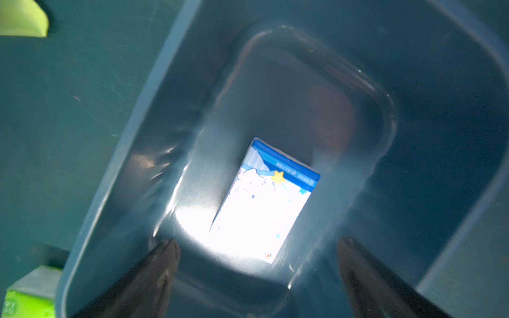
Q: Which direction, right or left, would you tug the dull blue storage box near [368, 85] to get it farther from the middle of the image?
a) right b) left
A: a
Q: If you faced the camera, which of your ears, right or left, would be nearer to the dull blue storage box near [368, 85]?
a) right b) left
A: b
